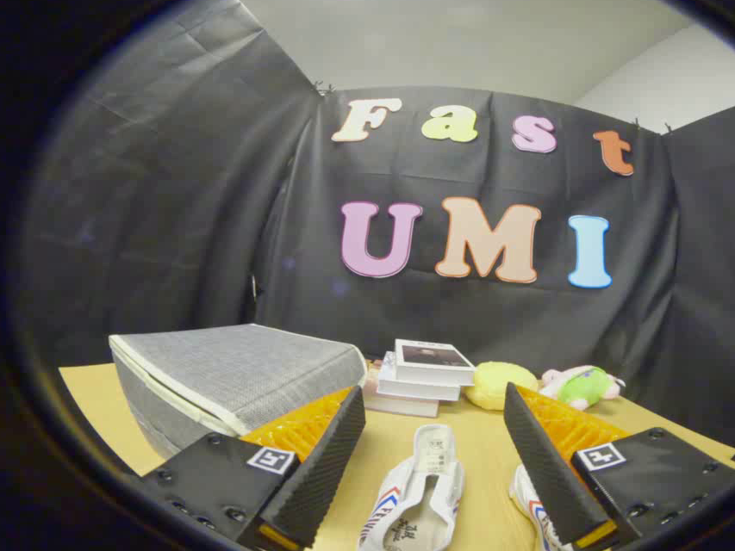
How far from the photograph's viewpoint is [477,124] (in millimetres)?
992

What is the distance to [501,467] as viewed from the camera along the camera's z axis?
0.30 meters

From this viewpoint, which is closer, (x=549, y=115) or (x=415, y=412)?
(x=415, y=412)

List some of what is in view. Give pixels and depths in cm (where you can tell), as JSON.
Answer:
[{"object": "grey fabric storage box", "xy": [227, 381]}, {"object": "yellow plush toy", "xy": [498, 383], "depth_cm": 50.7}, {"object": "wooden table", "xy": [88, 394]}]

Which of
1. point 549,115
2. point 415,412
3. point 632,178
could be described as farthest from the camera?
point 549,115

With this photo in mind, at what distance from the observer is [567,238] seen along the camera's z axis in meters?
0.86

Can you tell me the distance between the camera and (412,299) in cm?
100.2

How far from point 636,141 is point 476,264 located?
1.19m

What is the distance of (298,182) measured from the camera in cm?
113.2

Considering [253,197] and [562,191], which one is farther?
[253,197]

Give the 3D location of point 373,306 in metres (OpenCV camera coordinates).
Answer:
(0.020, 0.131, 1.034)

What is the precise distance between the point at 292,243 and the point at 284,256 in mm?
69

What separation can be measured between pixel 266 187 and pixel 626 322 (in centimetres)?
161.2

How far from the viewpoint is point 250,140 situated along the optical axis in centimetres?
100.8

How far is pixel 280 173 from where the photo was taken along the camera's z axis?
45.64 inches

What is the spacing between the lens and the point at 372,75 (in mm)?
1195

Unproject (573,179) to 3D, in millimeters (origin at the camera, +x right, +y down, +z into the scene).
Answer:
(809, -472, 865)

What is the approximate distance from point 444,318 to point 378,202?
22.07 inches
